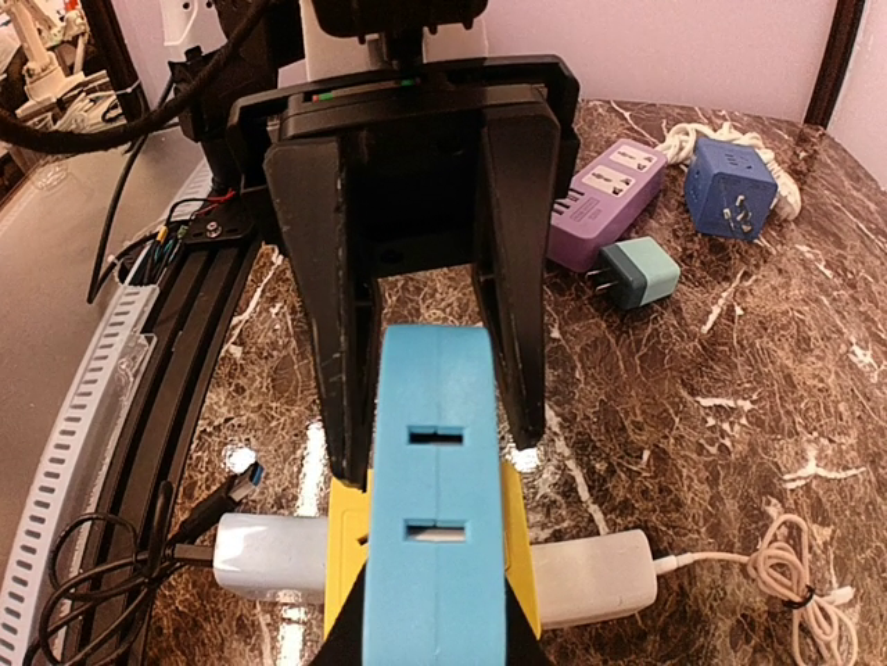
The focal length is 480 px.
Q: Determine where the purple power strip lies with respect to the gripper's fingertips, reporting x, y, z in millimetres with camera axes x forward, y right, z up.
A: (236, 139, 162)
